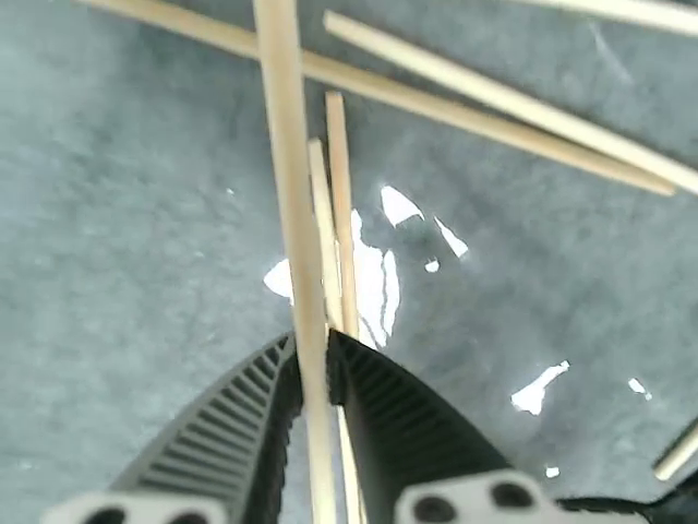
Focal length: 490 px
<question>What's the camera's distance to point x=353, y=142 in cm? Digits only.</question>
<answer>15.1</answer>
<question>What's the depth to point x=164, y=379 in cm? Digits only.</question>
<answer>19.1</answer>
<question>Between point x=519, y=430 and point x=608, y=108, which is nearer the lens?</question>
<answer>point x=608, y=108</answer>
